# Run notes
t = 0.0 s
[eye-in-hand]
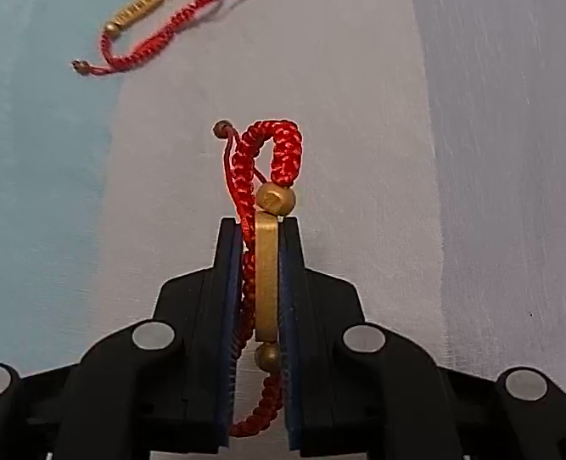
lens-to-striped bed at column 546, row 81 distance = 232 millimeters
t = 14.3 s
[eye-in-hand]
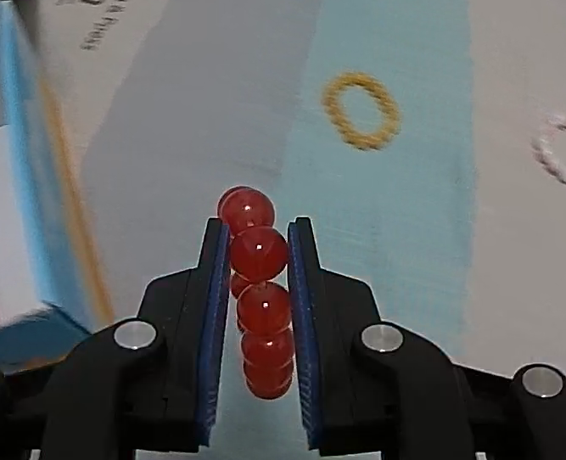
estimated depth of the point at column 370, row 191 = 369 millimeters
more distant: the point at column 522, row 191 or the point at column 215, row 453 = the point at column 522, row 191
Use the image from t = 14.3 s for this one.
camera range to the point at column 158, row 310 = 94 millimeters
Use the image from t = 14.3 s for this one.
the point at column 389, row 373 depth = 79 millimeters
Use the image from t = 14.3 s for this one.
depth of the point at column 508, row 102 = 405 millimeters
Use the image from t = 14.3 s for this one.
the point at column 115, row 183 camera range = 373 millimeters
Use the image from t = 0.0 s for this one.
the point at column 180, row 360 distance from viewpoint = 83 millimeters
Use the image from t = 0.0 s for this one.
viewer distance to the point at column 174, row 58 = 245 millimeters
